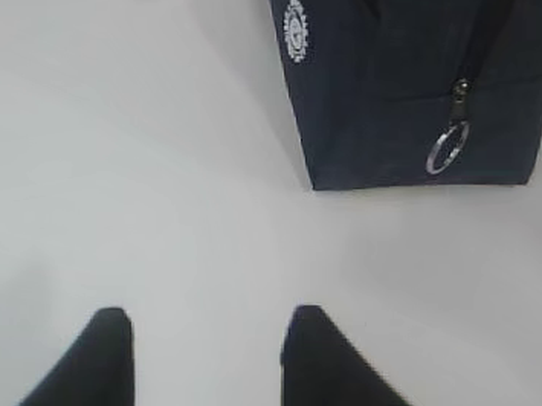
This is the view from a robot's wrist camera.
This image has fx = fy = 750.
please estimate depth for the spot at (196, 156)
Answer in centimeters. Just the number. 43.7
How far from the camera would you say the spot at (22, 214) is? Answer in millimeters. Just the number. 410
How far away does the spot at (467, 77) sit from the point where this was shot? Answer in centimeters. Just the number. 34.4
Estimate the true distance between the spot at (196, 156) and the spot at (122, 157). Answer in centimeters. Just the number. 4.3
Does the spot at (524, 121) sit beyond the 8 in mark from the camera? Yes.
